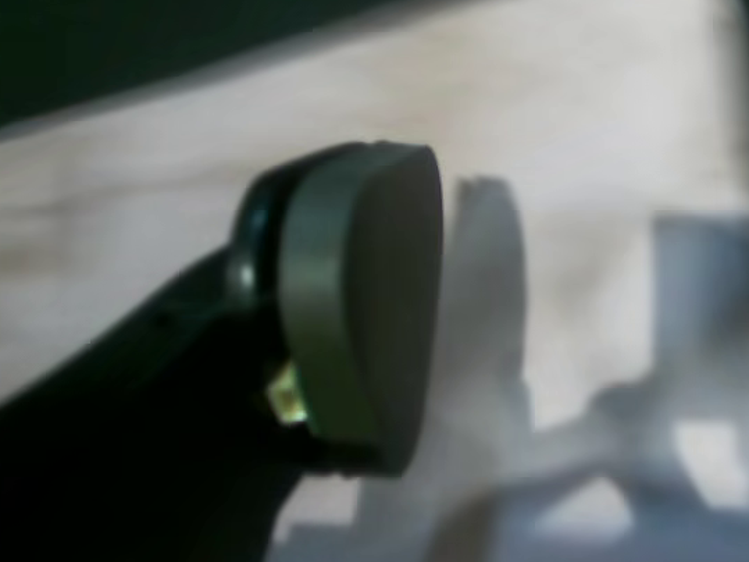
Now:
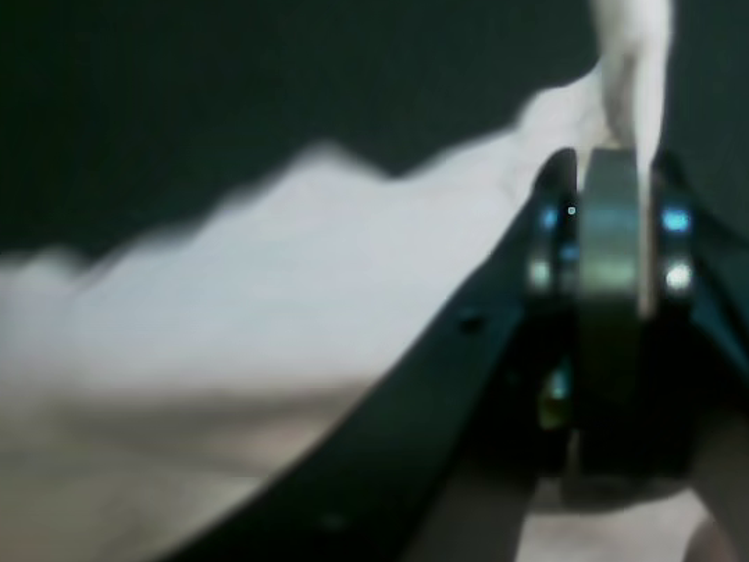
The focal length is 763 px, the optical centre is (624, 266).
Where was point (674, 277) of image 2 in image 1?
on the gripper
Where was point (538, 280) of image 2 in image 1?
on the gripper
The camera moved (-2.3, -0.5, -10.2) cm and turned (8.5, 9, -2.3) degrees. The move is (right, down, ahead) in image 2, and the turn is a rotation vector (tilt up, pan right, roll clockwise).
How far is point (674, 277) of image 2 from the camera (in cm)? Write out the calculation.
In image 1: it moves with the camera, so can't triangulate
Estimated depth ~ 9.1 cm
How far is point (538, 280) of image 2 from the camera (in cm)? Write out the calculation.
In image 1: it moves with the camera, so can't triangulate
Estimated depth ~ 8.9 cm
